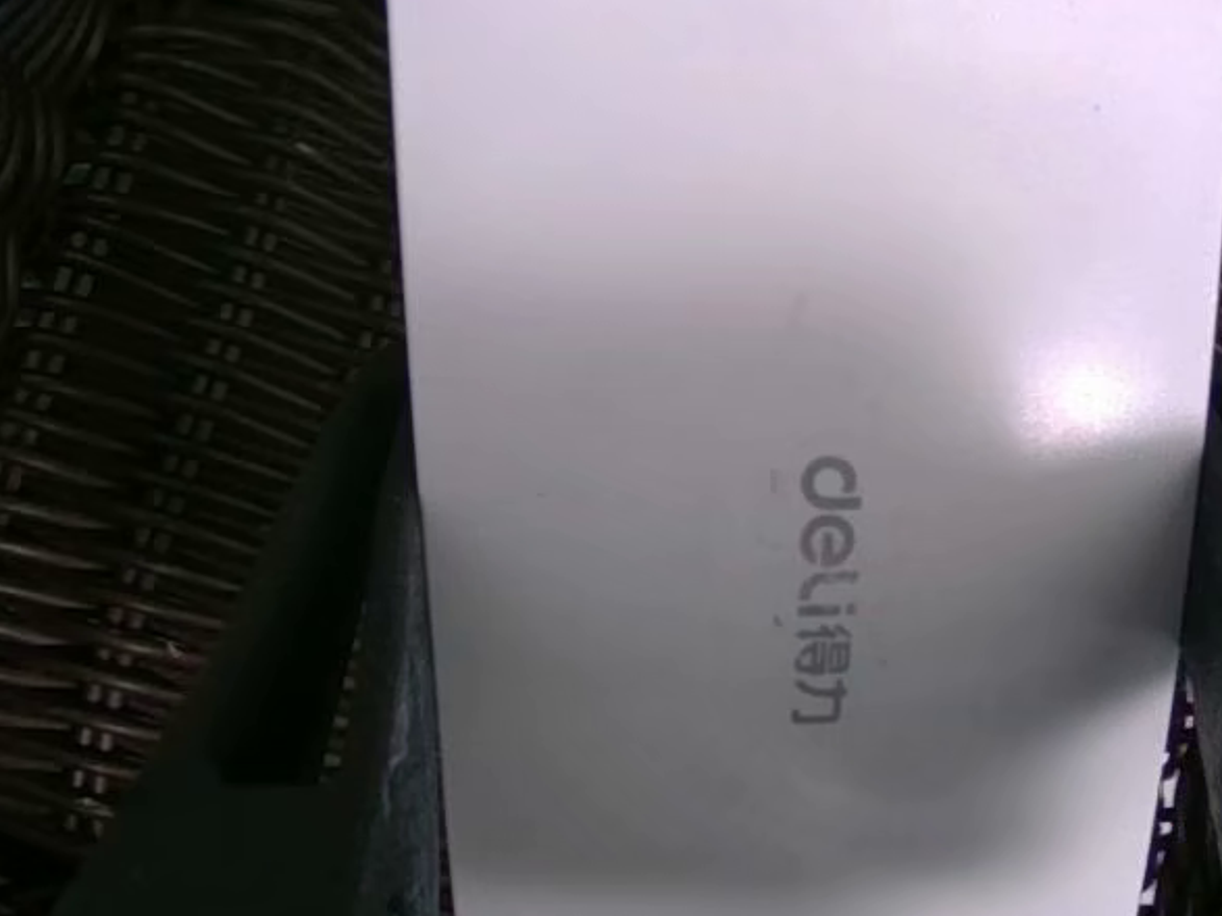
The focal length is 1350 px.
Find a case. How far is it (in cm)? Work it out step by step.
Pixel: (815, 184)
Opposite edges: (413, 395), (1208, 395)
Size in the image = 1208 - 413 = 795 px
True size: about 5.9 cm
Depth = focal length * true size / size in the image = 1350 * 5.9 / 795 = 10.0 cm
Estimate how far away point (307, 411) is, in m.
0.202
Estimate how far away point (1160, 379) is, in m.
0.100
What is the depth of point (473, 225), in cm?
9.4
